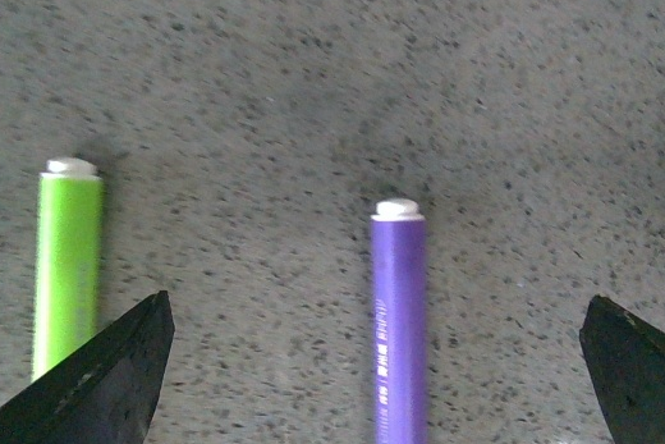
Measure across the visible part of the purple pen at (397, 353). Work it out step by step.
Physical size ≈ 1.5 cm
Opposite edges: (375, 353), (425, 353)
Size in pixels = 425 − 375 = 50 px
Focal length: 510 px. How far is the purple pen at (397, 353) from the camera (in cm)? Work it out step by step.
Distance from the camera = focal length × physical size ÷ size in pixels = 510 × 1.5 ÷ 50 = 15.3 cm
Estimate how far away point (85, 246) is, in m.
0.148
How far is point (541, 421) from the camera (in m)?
0.160
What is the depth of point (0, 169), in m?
0.156
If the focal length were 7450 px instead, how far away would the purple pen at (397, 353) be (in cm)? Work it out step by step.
Distance from the camera = focal length × physical size ÷ size in pixels = 7450 × 1.5 ÷ 50 = 223.5 cm
